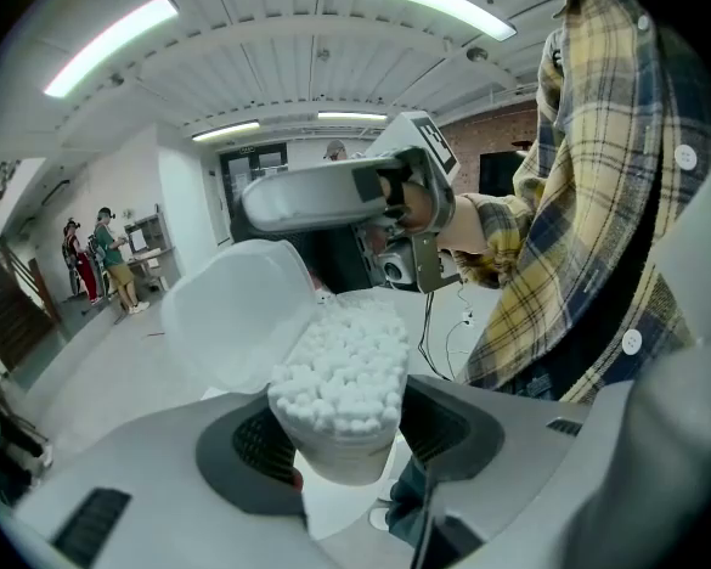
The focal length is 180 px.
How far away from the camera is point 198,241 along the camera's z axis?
282.7 centimetres

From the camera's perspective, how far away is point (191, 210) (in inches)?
101.73

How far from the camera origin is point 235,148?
3.574 meters

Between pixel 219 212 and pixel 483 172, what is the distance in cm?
532.3

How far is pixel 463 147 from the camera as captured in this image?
246.2 cm

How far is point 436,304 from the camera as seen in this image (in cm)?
190.4

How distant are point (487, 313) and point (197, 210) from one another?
16.246ft

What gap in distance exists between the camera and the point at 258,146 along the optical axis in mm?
3732

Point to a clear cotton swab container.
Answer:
(339, 388)

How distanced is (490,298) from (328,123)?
435.6cm

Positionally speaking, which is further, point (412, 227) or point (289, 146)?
point (289, 146)

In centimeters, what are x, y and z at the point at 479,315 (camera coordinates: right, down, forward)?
(128.4, 31.4, 169.3)

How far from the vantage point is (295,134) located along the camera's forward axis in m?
3.480

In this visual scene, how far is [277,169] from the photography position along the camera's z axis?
4164 mm

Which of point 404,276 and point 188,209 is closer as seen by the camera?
point 404,276

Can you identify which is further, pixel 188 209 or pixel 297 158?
pixel 297 158

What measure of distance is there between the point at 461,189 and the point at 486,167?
995 mm

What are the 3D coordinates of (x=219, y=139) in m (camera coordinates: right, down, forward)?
(-2.809, -3.086, 2.697)
